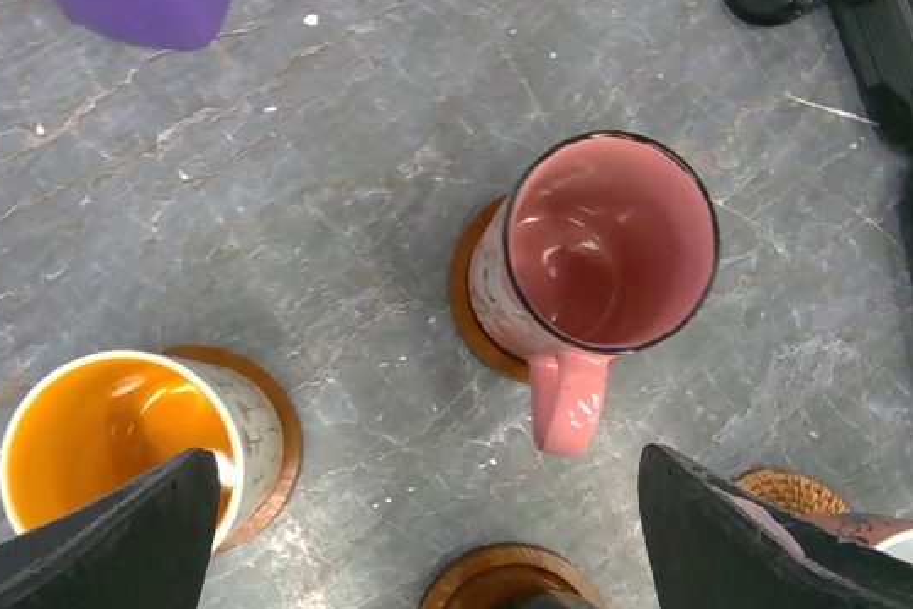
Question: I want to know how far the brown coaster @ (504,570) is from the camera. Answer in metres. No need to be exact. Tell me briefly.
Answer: From where the picture was taken, the brown coaster @ (504,570) is about 0.39 metres away.

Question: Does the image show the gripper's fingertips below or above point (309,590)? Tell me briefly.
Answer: The gripper's fingertips appear above point (309,590) in the image.

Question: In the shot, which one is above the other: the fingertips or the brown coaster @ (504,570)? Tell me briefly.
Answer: The fingertips appear above the brown coaster @ (504,570) in the shot.

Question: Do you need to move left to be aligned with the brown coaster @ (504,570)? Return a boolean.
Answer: false

